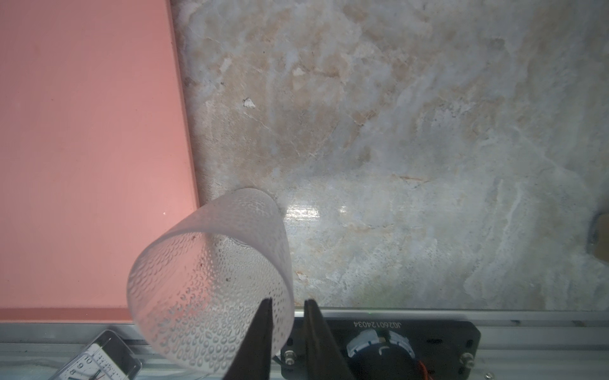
A straight line from the point at column 526, row 263 to the marble table at column 302, row 212 would be 21 cm long.
The camera depth at the marble table at column 302, row 212 is 19 cm.
The distance from the point at column 341, row 130 to the point at column 493, row 122 is 12 cm.
